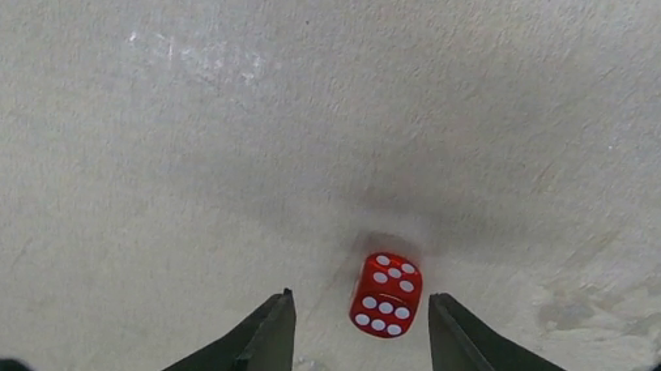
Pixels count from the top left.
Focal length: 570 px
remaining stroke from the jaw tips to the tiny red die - 0.01 m
